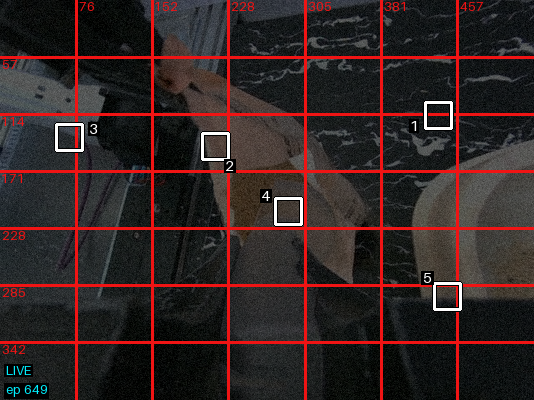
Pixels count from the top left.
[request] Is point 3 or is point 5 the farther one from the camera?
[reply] point 3
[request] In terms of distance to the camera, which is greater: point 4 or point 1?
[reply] point 1
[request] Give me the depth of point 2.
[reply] 0.190 metres
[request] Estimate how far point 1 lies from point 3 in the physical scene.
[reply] 0.651 metres
